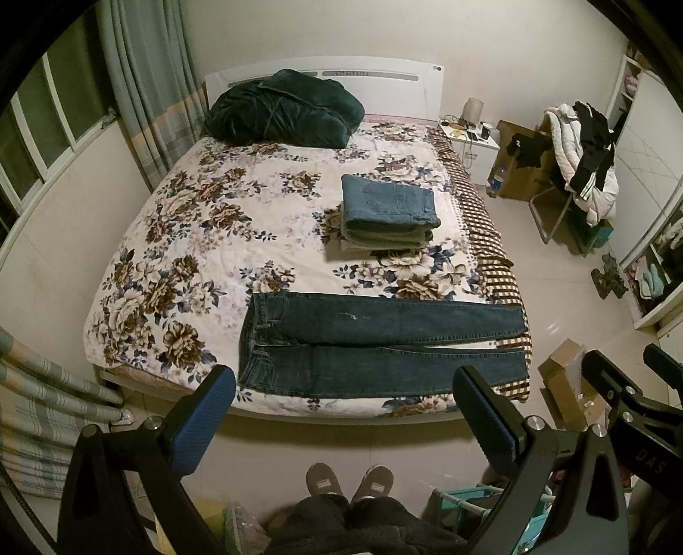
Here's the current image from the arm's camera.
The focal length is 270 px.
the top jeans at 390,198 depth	84 cm
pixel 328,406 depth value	67 cm
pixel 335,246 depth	94 cm
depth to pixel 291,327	76 cm
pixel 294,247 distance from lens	94 cm
